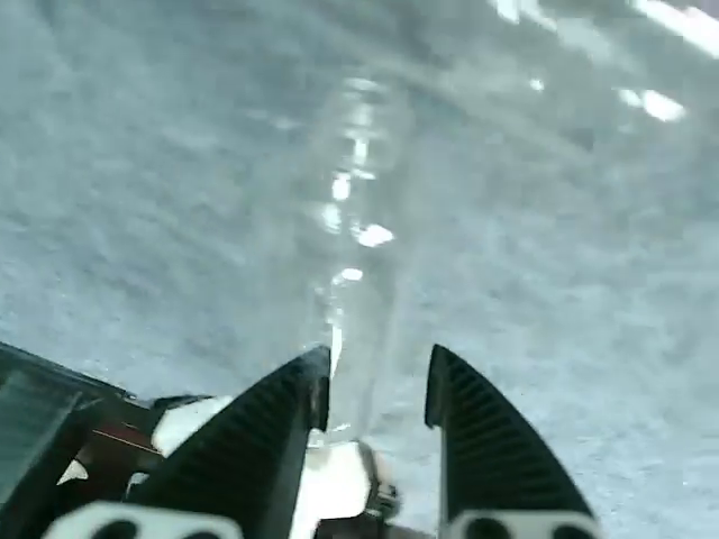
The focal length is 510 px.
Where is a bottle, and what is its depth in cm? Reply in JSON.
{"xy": [351, 227], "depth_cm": 14.4}
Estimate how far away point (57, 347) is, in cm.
22.8
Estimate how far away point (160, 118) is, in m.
0.131
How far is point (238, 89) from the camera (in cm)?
12.1
